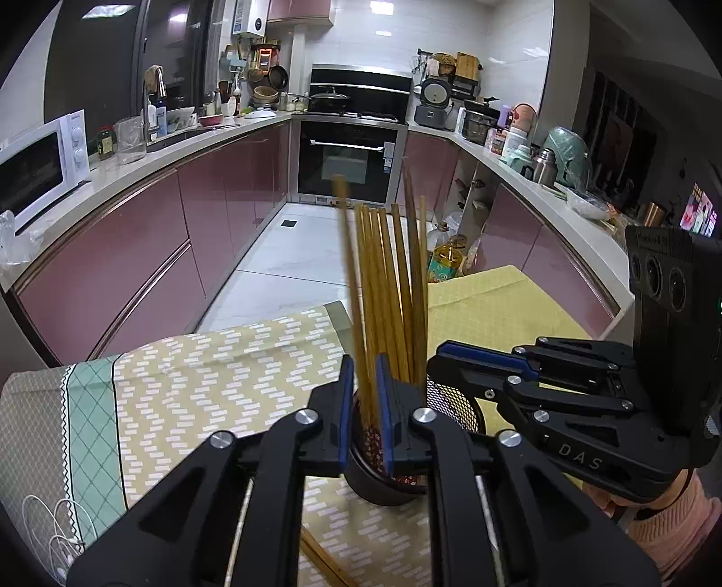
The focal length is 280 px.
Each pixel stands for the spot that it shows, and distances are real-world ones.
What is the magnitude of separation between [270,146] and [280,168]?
310mm

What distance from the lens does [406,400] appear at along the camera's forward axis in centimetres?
9.1

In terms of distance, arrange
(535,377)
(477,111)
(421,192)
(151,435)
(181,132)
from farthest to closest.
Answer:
(421,192), (477,111), (181,132), (151,435), (535,377)

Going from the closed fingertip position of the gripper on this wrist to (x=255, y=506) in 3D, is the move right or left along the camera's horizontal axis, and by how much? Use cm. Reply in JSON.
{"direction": "left", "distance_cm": 2.3}

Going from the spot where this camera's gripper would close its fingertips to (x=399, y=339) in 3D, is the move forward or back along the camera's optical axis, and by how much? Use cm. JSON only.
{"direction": "forward", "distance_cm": 3.1}

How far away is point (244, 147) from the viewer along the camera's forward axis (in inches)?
49.85

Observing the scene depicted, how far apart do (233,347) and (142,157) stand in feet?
3.058

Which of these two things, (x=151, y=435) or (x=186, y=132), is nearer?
(x=151, y=435)

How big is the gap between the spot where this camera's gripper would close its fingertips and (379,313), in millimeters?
40

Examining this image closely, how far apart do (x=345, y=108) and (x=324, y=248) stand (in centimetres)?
130.5

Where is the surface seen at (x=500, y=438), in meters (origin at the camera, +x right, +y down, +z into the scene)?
(0.039, 0.042, 0.065)

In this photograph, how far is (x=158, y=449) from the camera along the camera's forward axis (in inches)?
6.88

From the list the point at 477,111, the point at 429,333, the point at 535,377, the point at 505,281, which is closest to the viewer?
the point at 535,377

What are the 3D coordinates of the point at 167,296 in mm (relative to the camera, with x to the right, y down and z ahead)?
(-744, 18, 866)

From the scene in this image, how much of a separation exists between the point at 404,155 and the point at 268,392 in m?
2.087

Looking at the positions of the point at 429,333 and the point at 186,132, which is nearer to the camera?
the point at 429,333

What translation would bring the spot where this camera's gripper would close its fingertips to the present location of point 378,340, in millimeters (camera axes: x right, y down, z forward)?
(9, -6, 34)

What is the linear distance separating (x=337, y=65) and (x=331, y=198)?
4.184 ft

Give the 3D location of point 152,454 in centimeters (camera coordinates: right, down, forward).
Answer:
(-19.7, 15.2, 16.9)

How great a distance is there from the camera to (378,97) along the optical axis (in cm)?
196.7

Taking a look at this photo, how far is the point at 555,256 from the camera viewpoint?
2.103ft

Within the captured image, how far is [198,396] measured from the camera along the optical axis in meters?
0.228

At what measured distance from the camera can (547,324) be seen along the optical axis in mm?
378

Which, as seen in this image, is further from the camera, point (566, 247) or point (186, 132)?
point (186, 132)

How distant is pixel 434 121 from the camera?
187.0cm

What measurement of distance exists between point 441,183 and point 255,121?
145.3cm

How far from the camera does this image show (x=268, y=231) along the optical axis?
1.870 metres
